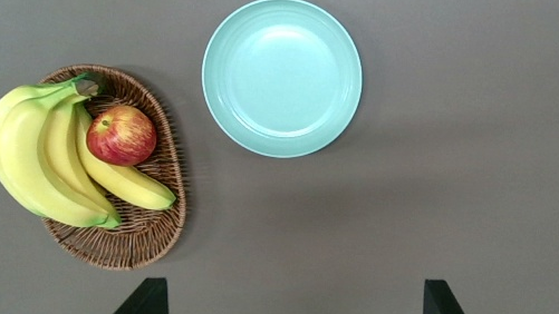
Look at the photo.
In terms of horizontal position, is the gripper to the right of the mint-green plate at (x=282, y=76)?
yep

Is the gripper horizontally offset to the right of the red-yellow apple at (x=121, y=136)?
yep

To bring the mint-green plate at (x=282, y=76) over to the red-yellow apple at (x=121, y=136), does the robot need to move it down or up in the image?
down

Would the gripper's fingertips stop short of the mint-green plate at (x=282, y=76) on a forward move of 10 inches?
yep

